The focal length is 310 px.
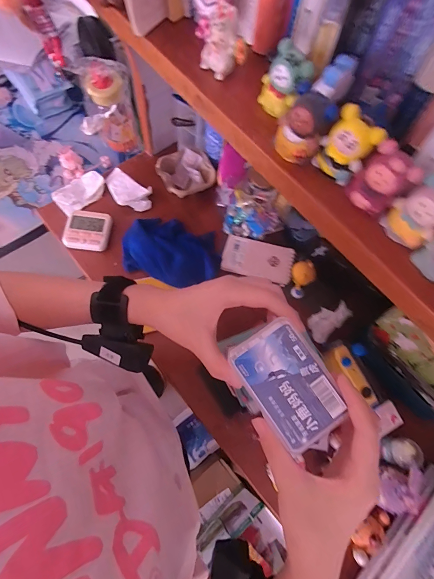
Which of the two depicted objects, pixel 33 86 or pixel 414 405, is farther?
pixel 33 86

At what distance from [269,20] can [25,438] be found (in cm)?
41.0

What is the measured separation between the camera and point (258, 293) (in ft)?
0.841

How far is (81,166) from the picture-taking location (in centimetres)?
73.6

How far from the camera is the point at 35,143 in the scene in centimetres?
77.8

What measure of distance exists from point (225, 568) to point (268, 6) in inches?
19.12

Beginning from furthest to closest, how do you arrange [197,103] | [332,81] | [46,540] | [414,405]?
[414,405] → [197,103] → [332,81] → [46,540]

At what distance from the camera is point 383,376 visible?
1.835 ft

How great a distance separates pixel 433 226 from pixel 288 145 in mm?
130

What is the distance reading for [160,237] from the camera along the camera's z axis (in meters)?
0.612

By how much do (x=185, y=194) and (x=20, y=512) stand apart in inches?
22.58

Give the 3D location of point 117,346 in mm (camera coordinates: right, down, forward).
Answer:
(-101, 57, 311)

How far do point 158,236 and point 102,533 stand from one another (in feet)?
1.591

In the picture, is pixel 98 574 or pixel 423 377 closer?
pixel 98 574

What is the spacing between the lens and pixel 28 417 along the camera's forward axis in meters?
0.216

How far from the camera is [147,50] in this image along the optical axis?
1.022 ft

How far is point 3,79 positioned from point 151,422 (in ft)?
3.190

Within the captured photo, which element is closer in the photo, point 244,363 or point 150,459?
point 244,363

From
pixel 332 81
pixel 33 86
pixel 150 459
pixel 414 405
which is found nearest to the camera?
pixel 332 81

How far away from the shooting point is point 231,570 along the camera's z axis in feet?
0.790

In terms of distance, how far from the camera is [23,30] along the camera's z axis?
2.641ft

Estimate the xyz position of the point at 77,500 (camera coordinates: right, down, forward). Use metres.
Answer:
(-0.096, 0.146, 0.212)

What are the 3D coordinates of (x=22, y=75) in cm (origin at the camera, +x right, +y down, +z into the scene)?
(-47.1, -51.7, 74.4)
